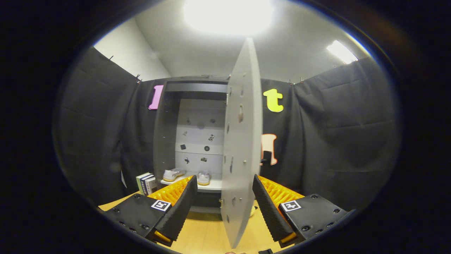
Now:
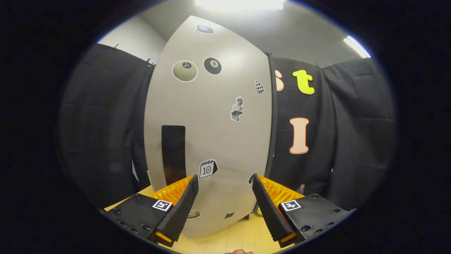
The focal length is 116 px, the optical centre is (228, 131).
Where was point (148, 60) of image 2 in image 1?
[137, 76]
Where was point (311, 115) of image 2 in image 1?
[279, 131]
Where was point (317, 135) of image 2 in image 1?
[286, 148]
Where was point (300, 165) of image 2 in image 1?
[272, 175]
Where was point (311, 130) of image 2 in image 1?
[279, 144]
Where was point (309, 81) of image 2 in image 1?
[279, 99]
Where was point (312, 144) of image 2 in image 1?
[281, 156]
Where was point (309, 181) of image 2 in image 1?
hidden
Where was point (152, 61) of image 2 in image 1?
[141, 77]
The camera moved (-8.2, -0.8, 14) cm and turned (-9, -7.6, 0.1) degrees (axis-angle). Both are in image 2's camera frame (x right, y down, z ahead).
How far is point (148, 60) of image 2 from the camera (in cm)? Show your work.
Same point in image 1: (137, 76)
Lens distortion: too large to triangulate
Estimated depth ≈ 80.2 cm
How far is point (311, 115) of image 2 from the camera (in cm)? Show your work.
Same point in image 1: (279, 131)
Lens distortion: too large to triangulate
Estimated depth ≈ 73.3 cm
